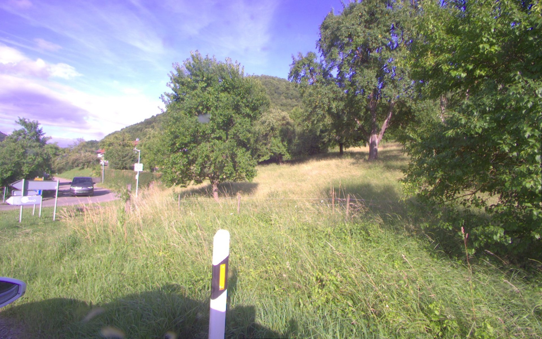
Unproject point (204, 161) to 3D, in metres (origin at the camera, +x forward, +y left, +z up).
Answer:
(12.93, 3.13, 0.61)

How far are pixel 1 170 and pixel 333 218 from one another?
87.6ft

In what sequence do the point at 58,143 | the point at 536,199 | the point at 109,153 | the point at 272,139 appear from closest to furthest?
the point at 536,199, the point at 58,143, the point at 272,139, the point at 109,153

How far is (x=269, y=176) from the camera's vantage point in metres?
29.6

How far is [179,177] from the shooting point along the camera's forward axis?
607 inches

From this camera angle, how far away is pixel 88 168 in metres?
60.9

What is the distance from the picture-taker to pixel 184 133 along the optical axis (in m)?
12.6

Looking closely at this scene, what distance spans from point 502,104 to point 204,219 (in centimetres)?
683

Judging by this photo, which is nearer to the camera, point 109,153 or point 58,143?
point 58,143

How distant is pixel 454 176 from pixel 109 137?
7252cm

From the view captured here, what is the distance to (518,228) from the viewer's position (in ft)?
13.1

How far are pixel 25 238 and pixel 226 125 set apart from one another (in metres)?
9.91

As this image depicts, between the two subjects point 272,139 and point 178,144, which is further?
point 272,139

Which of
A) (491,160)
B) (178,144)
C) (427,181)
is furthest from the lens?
(178,144)

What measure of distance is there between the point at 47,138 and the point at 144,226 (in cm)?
2428

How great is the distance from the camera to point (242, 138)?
13.7 meters

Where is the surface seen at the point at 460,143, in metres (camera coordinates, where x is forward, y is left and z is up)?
(4.76, -3.24, 0.52)

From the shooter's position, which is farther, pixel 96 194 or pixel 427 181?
pixel 96 194

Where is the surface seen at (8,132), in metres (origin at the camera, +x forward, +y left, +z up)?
(22.92, 21.70, 3.38)

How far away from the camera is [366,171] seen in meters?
19.4

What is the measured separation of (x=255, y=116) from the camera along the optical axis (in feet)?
47.5

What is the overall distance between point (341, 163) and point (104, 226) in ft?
81.0

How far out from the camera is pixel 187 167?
16266 mm
